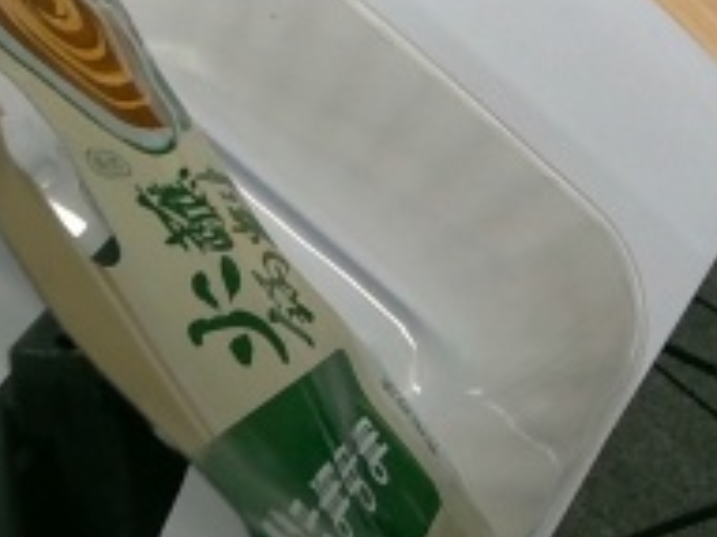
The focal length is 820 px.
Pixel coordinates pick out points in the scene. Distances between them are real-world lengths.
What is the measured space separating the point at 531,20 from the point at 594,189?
6.3cm

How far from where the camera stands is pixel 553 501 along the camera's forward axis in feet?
0.51

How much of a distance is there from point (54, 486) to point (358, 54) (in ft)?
0.38

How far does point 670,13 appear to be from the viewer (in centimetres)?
31.2

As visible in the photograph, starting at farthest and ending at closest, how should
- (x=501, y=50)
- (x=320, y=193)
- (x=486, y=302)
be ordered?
1. (x=501, y=50)
2. (x=320, y=193)
3. (x=486, y=302)

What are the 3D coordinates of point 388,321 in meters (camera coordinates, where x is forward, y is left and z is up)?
(0.234, -0.009, -0.015)

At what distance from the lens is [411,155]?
7.07 inches

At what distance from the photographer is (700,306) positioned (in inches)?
39.37

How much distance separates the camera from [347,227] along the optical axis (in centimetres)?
23.2

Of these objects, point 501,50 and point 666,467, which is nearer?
point 501,50

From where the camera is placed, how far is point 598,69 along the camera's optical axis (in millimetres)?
277

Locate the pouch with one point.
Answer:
[174,294]

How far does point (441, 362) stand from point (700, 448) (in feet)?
2.76

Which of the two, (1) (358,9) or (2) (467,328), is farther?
(2) (467,328)

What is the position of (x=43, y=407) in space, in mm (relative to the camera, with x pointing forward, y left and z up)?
(70, 26, -11)

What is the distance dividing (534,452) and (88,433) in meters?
0.12

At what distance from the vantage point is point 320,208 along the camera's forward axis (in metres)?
0.23

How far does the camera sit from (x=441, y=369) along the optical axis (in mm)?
233

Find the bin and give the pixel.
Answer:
(437, 215)
